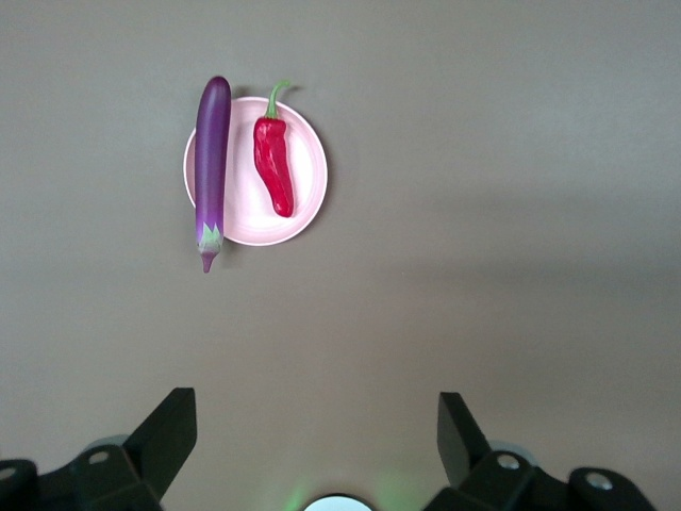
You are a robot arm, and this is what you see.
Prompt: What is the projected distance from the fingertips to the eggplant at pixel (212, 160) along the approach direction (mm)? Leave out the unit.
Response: 370

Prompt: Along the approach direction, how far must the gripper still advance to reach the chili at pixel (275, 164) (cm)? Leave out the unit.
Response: 39.2

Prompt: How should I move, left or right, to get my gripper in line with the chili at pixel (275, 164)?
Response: left

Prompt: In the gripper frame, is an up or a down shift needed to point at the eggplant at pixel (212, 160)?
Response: up

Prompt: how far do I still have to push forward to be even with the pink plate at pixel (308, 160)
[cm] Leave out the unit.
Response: 41.7

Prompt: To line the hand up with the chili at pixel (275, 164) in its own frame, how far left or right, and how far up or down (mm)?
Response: 81 left, 154 up

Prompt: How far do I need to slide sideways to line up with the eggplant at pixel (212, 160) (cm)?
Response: 15.6 left

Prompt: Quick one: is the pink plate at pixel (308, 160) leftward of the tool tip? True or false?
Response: True

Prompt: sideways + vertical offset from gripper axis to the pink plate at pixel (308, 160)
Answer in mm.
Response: 40 left, 163 up

